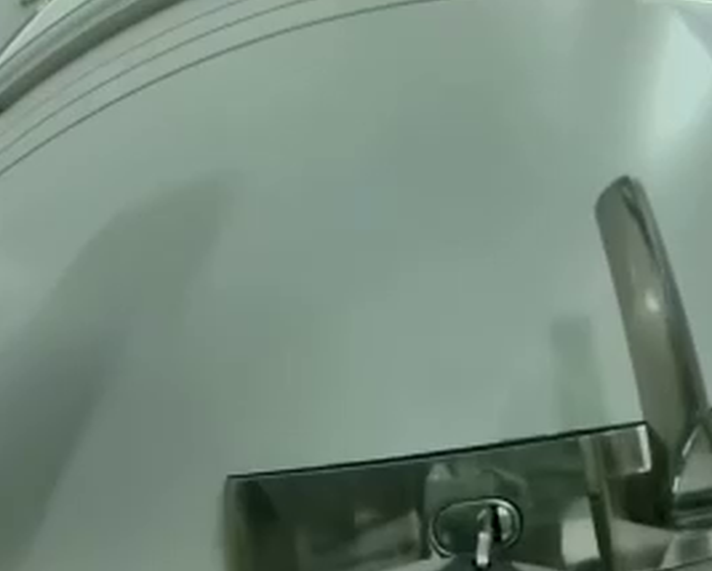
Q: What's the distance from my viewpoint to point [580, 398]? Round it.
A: 16 centimetres.
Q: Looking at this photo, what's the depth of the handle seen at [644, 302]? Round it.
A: 11 centimetres.
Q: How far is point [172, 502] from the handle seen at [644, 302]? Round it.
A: 25 centimetres.
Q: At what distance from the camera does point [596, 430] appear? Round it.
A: 15 centimetres.
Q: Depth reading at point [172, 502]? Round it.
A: 21 centimetres.
